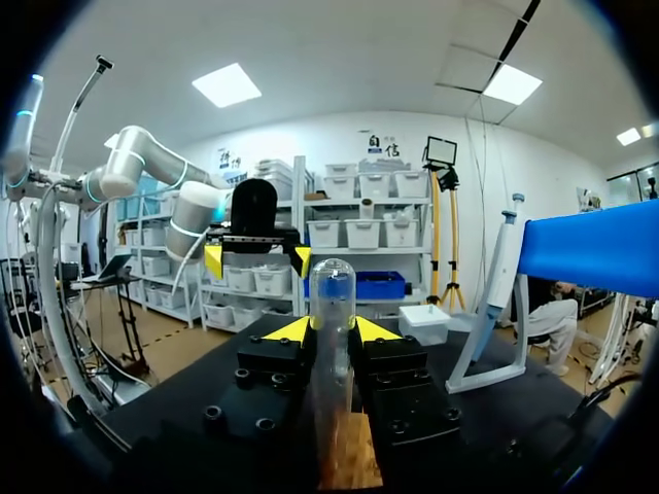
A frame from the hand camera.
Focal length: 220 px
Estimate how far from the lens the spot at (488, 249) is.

209.2 cm.

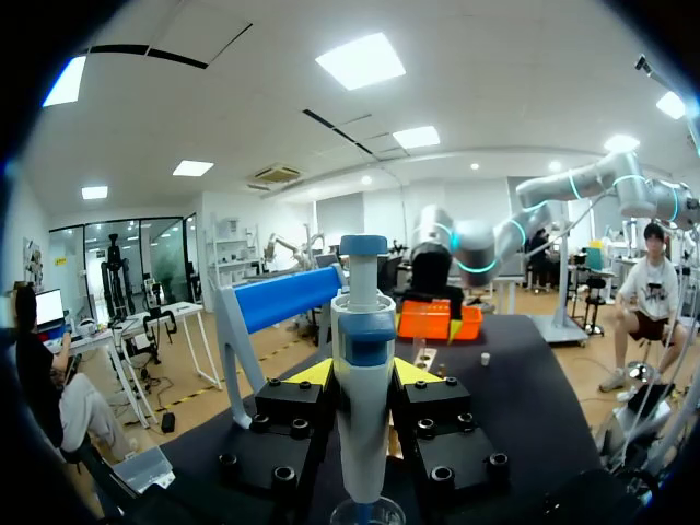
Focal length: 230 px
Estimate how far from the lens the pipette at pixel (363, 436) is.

8.6 cm.

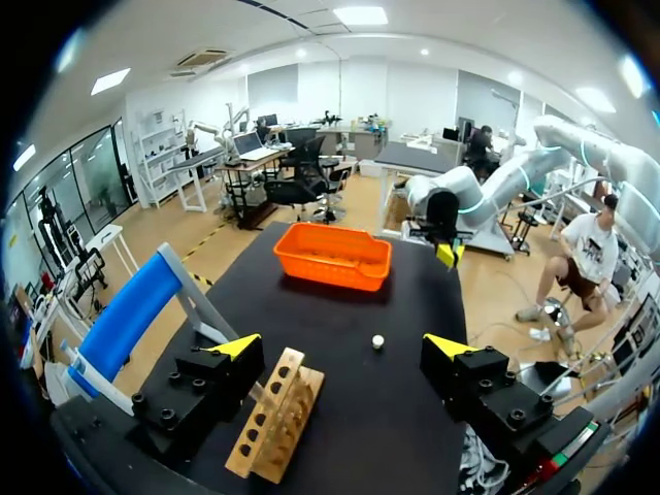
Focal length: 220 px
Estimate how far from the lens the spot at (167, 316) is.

130.8 cm.

